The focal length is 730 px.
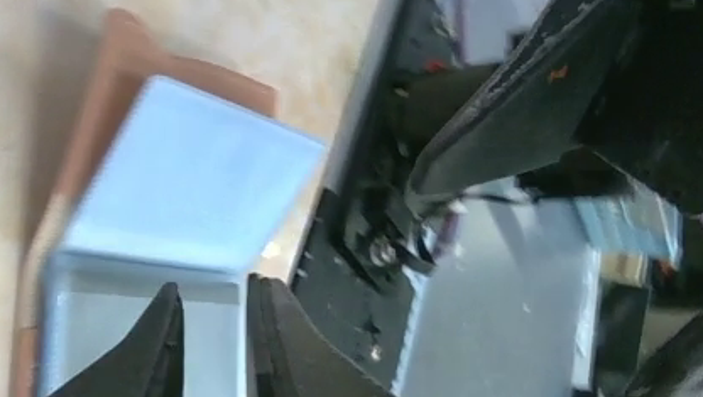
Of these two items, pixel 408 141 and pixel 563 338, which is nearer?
pixel 408 141

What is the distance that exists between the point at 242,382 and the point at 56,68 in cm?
14.1

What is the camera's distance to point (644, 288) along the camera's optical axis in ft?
10.018

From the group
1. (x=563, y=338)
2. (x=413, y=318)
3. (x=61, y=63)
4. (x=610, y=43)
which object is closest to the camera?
(x=610, y=43)

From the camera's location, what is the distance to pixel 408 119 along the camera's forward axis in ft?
1.348

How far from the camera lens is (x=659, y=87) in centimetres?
21.6

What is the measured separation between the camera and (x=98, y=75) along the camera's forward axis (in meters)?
0.223

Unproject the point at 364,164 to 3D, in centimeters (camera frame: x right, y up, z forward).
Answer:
(0.5, 1.8, 39.2)

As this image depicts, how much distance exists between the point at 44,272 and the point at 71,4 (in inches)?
3.50

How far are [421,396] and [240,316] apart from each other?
207 mm

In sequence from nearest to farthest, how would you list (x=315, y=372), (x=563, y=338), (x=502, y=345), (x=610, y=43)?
(x=315, y=372) < (x=610, y=43) < (x=502, y=345) < (x=563, y=338)

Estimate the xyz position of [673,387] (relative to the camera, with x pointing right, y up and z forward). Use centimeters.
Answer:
(6.0, -3.6, 14.9)

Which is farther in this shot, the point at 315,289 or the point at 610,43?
the point at 315,289

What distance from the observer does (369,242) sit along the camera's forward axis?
15.47 inches

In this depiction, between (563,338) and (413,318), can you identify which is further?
(563,338)

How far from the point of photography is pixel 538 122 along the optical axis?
0.671 feet

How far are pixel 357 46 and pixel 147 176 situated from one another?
0.214 m

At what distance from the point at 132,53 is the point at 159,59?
0.015 meters

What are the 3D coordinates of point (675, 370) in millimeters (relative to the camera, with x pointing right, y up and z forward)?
(59, -32, 148)

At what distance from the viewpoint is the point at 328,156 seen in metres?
0.378

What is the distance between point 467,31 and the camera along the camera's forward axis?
1.860 ft

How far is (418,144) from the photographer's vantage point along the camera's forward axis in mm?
409

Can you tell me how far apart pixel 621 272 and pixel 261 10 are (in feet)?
9.838
